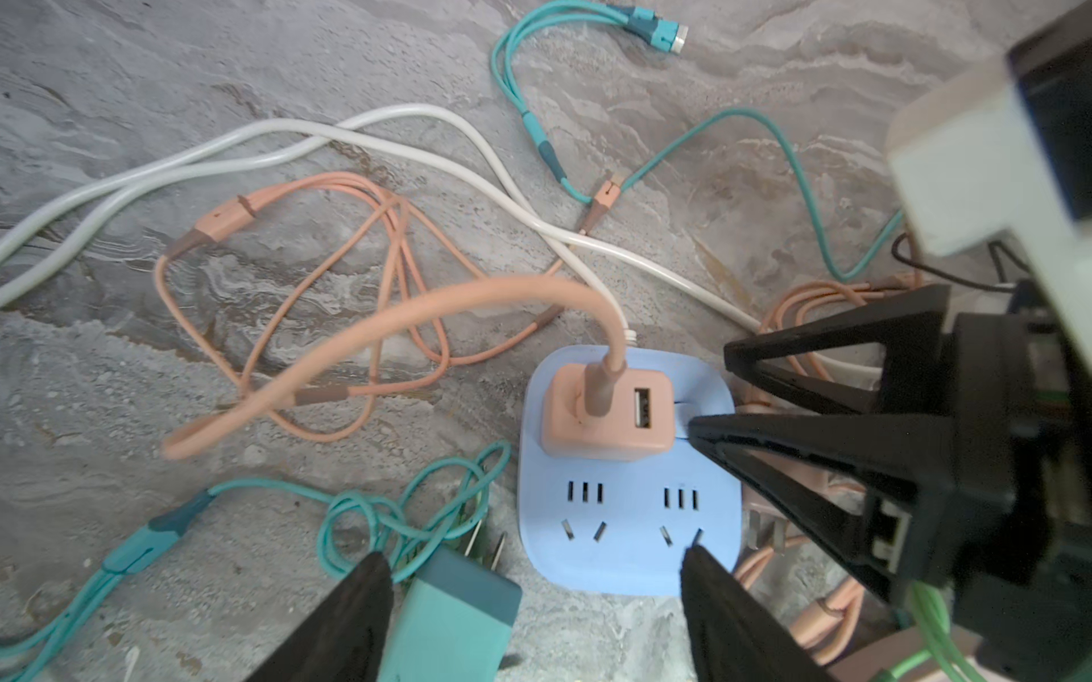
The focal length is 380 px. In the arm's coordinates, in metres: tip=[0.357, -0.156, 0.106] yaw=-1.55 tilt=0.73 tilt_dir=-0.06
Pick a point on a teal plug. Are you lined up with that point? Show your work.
Teal plug: pixel (453, 628)
Where the gripper would land if it went straight down: (521, 524)
Gap right in the picture ≈ -0.026 m
Gap up in the picture ≈ -0.032 m
Picture right, in the arm's axes = (cos(yaw), sin(yaw)) = (cos(-1.55), sin(-1.55)) = (0.021, -1.000)
Picture up, in the arm's axes = (-sin(yaw), cos(yaw)) = (1.000, 0.021)
Move = gap right · picture right + gap up · picture up = -0.026 · (0.021, -1.000) + (-0.032) · (1.000, 0.021) = (-0.033, 0.025) m
New position = tip + move = (0.357, -0.156) + (-0.033, 0.025) = (0.324, -0.131) m
Distance to move = √((-0.033)² + 0.025²) = 0.041 m
Lined up (within 0.02 m)? 0.041 ≥ 0.02, so no
